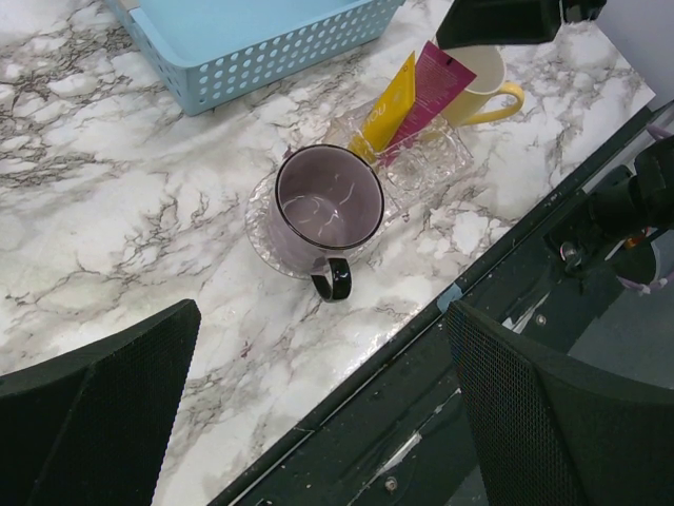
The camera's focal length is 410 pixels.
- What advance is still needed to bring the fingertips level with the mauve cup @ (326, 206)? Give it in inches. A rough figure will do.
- 8in
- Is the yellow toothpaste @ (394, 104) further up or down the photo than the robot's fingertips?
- up
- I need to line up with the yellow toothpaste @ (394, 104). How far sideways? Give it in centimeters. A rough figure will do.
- 5cm to the right
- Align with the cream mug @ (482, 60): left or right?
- right
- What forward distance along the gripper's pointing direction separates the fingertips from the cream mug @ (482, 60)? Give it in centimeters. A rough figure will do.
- 34cm
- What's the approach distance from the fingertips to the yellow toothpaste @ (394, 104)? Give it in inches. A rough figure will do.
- 8in
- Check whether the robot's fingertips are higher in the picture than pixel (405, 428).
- yes
